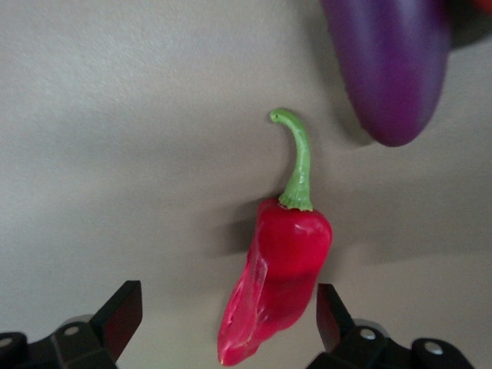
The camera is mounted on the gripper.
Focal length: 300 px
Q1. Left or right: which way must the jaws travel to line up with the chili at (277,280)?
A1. right

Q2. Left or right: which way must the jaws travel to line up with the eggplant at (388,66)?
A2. right

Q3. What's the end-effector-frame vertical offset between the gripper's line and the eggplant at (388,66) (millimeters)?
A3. Jog 110 mm up.

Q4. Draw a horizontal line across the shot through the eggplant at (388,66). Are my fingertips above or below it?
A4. The fingertips appear below the eggplant at (388,66) in the shot.

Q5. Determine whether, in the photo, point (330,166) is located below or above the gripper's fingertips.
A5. Point (330,166) appears above the gripper's fingertips in the photo.

